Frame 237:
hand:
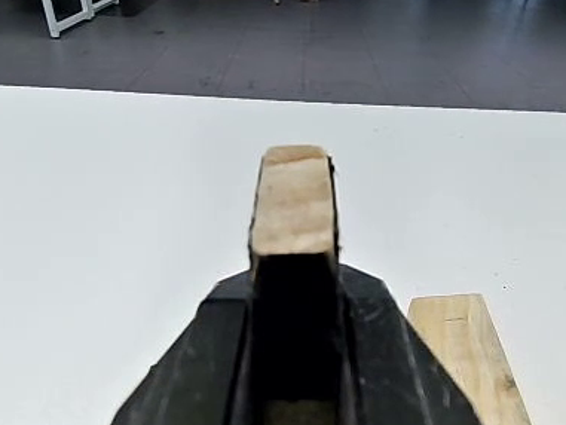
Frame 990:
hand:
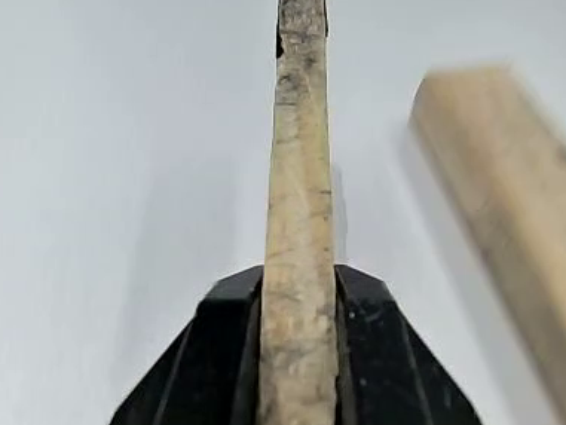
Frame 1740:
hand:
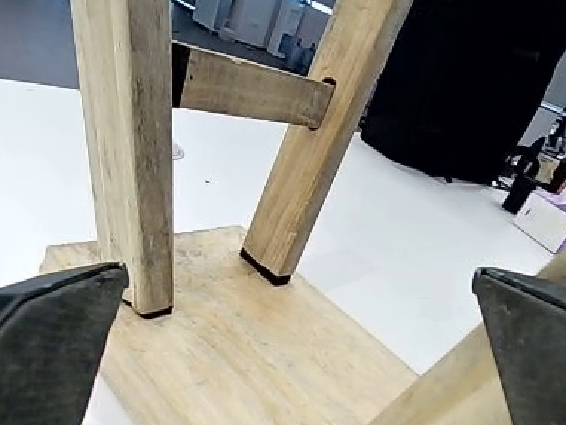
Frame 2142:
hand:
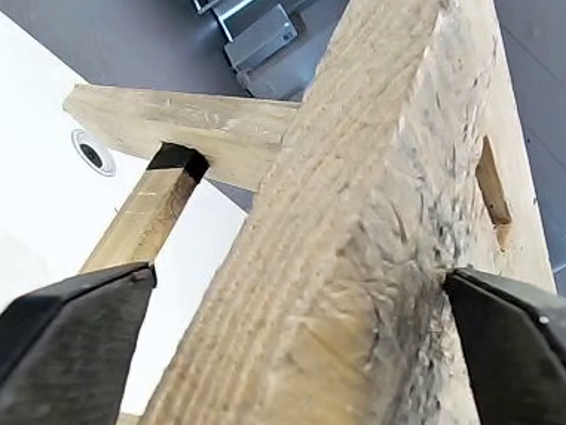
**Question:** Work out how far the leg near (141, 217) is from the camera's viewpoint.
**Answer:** Approximately 0.142m

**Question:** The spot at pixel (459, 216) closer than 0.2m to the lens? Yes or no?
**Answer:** Yes

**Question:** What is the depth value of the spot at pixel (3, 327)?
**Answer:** Approximately 0.067m

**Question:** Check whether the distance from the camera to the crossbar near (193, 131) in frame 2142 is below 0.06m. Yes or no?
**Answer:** No

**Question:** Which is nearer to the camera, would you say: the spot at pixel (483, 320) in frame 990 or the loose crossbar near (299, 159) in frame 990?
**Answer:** The loose crossbar near (299, 159) in frame 990

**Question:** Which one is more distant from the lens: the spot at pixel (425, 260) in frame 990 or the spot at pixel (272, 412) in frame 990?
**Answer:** The spot at pixel (425, 260) in frame 990

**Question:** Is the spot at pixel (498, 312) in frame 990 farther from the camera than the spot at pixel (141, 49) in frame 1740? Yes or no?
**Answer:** No

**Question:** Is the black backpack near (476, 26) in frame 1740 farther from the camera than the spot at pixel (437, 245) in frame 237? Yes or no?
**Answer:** Yes

